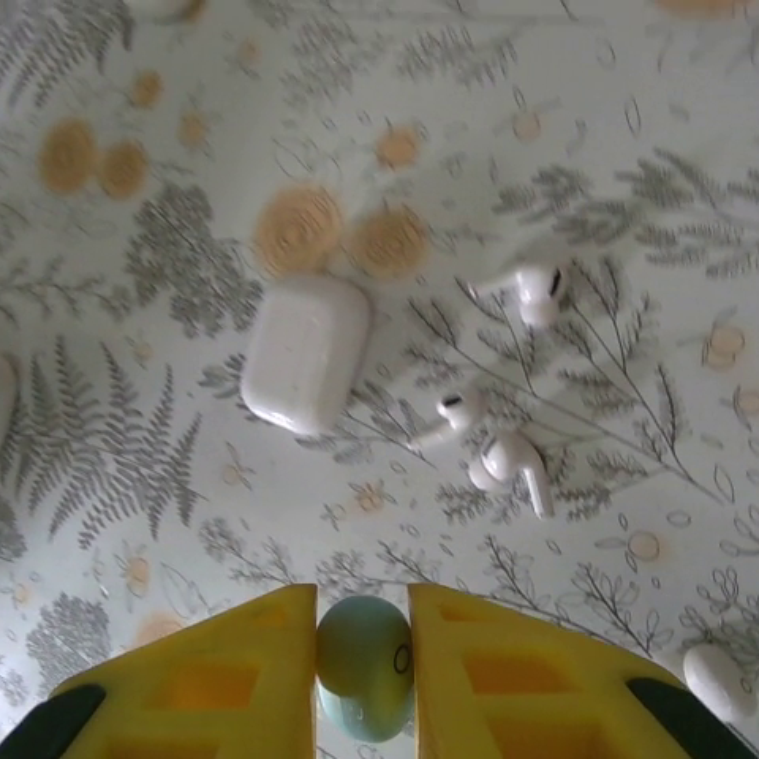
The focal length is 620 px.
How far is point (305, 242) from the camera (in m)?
0.254
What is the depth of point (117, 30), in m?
0.305
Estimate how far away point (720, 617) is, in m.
0.187
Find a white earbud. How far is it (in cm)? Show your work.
Pixel: (506, 454)
Edges: (480, 452), (549, 485)
Size in pixels = √((549 − 480)² + (485 − 452)²) = 76 px
True size ≈ 2.5 cm
Depth = focal length × true size / size in pixels = 620 × 2.5 / 76 = 20.4 cm
